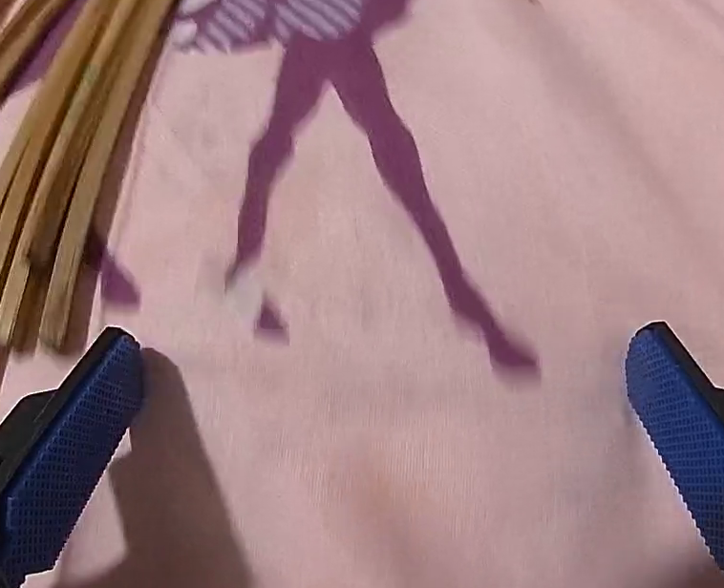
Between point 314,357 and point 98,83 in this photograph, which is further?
point 98,83

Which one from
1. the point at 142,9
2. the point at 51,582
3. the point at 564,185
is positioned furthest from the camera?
the point at 142,9

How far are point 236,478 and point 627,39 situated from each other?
14.7 centimetres

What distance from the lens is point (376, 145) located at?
134 mm

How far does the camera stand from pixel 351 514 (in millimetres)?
103

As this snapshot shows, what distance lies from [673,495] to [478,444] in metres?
0.041

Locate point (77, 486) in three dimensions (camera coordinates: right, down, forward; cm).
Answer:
(-4.6, 3.4, 8.6)

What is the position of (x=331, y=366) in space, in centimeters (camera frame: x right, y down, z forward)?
(-0.6, 1.4, 11.5)

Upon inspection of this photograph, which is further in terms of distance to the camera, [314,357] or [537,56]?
[537,56]

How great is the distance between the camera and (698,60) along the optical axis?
135 mm

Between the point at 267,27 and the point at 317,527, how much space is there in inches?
5.10

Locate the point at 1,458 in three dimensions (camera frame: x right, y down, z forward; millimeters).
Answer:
(-53, 27, 74)

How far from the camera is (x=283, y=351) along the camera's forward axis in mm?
117

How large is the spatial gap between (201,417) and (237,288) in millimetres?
28

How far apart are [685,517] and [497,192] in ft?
0.266

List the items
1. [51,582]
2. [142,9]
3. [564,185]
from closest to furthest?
[51,582] → [564,185] → [142,9]

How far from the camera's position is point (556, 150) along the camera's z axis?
0.129m

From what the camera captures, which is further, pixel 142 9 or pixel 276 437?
pixel 142 9

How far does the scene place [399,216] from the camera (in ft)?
0.413

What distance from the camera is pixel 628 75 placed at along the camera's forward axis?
13.5cm

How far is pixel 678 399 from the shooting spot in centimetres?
8.8

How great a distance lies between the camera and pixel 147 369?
11.7 centimetres

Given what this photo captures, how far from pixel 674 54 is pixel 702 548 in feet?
0.415
